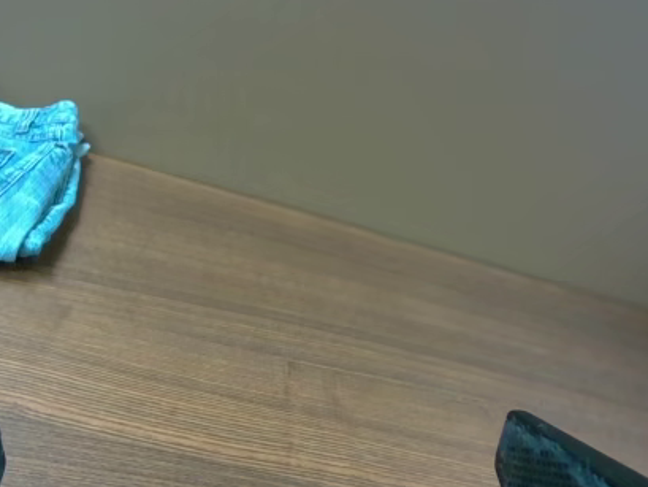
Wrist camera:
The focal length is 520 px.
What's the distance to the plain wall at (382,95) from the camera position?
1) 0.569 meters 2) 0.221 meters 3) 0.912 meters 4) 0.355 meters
1)
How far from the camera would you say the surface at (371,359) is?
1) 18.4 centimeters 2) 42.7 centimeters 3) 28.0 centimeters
2)
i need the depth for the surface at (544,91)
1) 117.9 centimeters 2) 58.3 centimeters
2)
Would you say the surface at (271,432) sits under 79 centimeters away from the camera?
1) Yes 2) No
1)
